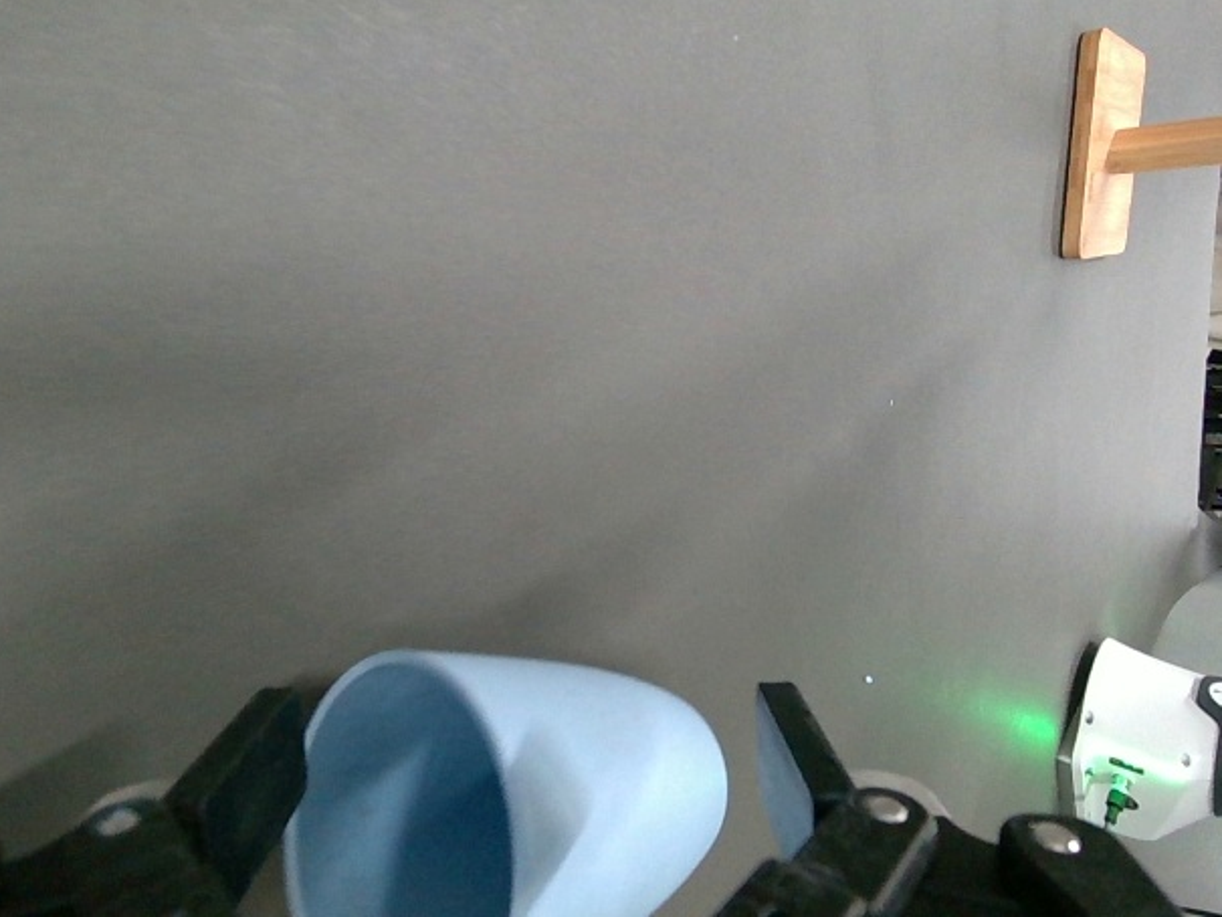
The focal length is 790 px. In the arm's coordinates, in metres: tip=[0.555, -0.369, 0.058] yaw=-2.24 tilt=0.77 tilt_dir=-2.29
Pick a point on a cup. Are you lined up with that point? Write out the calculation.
Cup: at (538, 788)
Where the gripper would land if lowered vertically: (527, 734)
Error right in the picture ~ -0.003 m
Error up in the picture ~ -0.010 m
Picture right, in the arm's axes = (cos(yaw), sin(yaw)) = (cos(-2.24), sin(-2.24)) = (-0.620, -0.784)
Picture up, in the arm's axes = (-sin(yaw), cos(yaw)) = (0.784, -0.620)
Move = error right * picture right + error up * picture up = -0.003 * (-0.620, -0.784) + (-0.010) * (0.784, -0.620) = (-0.006, 0.009) m
Target = tip + move = (0.555, -0.369) + (-0.006, 0.009) = (0.549, -0.360) m
Length of the move = sqrt((-0.006)**2 + 0.009**2) = 0.011 m
Lined up (within 0.02 m)? 0.011 < 0.02, so yes
